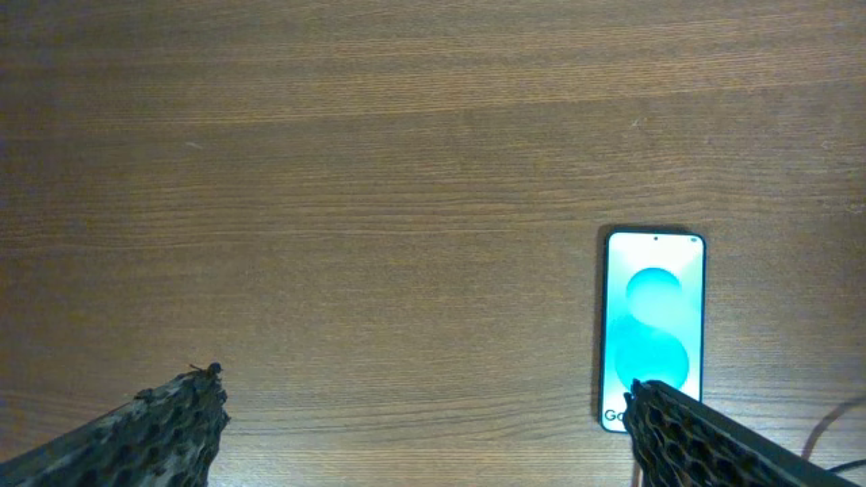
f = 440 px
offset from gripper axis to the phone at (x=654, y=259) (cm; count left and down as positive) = [-17, 9]
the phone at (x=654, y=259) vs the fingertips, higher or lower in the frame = higher
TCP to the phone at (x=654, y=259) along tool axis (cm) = 23
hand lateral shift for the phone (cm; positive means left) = -17
